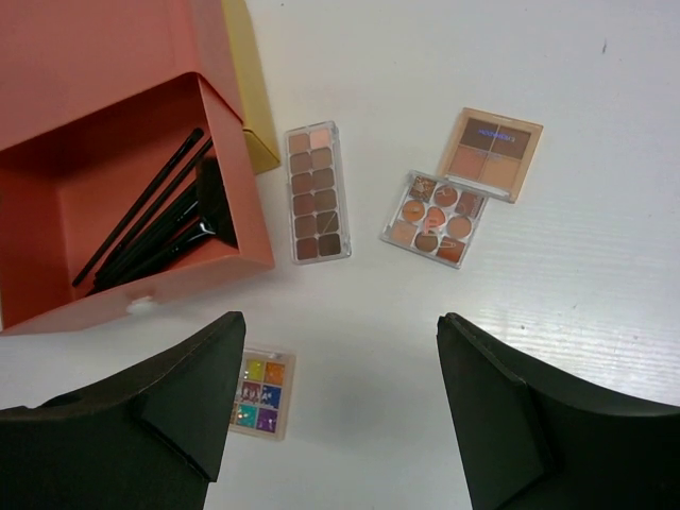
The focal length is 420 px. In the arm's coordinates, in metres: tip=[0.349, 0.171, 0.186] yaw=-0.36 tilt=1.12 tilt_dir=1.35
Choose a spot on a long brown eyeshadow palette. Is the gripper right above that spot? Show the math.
Long brown eyeshadow palette: at (316, 191)
Spot straight below the gripper: (408, 345)
Error right in the image ≈ -0.078 m
Error up in the image ≈ 0.138 m
Image right, in the arm's axes = (cos(yaw), sin(yaw)) = (cos(-0.36), sin(-0.36)) = (0.936, -0.352)
Image up, in the arm's axes = (-sin(yaw), cos(yaw)) = (0.352, 0.936)
Move = error right * image right + error up * image up = -0.078 * (0.936, -0.352) + 0.138 * (0.352, 0.936) = (-0.024, 0.157) m
New position = tip + move = (0.349, 0.171) + (-0.024, 0.157) = (0.325, 0.328) m
Length of the move = sqrt((-0.024)^2 + 0.157^2) = 0.159 m
Lined up (within 0.02 m)? 0.159 >= 0.02, so no
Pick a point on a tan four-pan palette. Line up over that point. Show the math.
Tan four-pan palette: at (491, 154)
Spot straight below the gripper: (408, 345)
Error right in the image ≈ 0.077 m
Error up in the image ≈ 0.156 m
Image right, in the arm's axes = (cos(yaw), sin(yaw)) = (cos(-0.36), sin(-0.36)) = (0.936, -0.352)
Image up, in the arm's axes = (-sin(yaw), cos(yaw)) = (0.352, 0.936)
Move = error right * image right + error up * image up = 0.077 * (0.936, -0.352) + 0.156 * (0.352, 0.936) = (0.127, 0.119) m
New position = tip + move = (0.349, 0.171) + (0.127, 0.119) = (0.476, 0.290) m
Length of the move = sqrt(0.127^2 + 0.119^2) = 0.174 m
Lined up before the move (within 0.02 m)? 0.174 >= 0.02, so no
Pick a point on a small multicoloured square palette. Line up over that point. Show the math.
Small multicoloured square palette: at (260, 392)
Spot straight below the gripper: (408, 345)
Error right in the image ≈ -0.127 m
Error up in the image ≈ -0.037 m
Image right, in the arm's axes = (cos(yaw), sin(yaw)) = (cos(-0.36), sin(-0.36)) = (0.936, -0.352)
Image up, in the arm's axes = (-sin(yaw), cos(yaw)) = (0.352, 0.936)
Move = error right * image right + error up * image up = -0.127 * (0.936, -0.352) + (-0.037) * (0.352, 0.936) = (-0.132, 0.010) m
New position = tip + move = (0.349, 0.171) + (-0.132, 0.010) = (0.217, 0.181) m
Length of the move = sqrt((-0.132)^2 + 0.010^2) = 0.132 m
Lined up before the move (within 0.02 m)? 0.132 >= 0.02, so no
